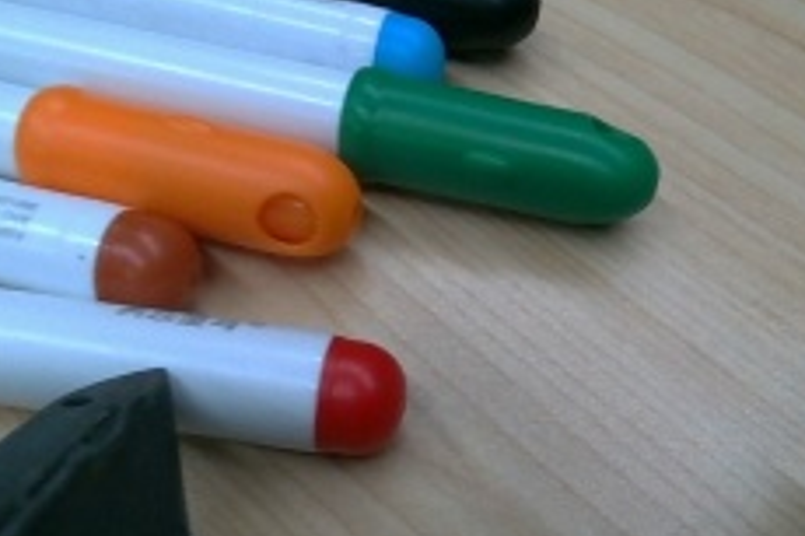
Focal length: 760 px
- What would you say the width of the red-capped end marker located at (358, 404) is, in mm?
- 11 mm
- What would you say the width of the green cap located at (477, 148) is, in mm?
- 16 mm
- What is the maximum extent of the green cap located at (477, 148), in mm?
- 48 mm
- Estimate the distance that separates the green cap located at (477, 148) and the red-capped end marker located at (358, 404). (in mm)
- 43 mm
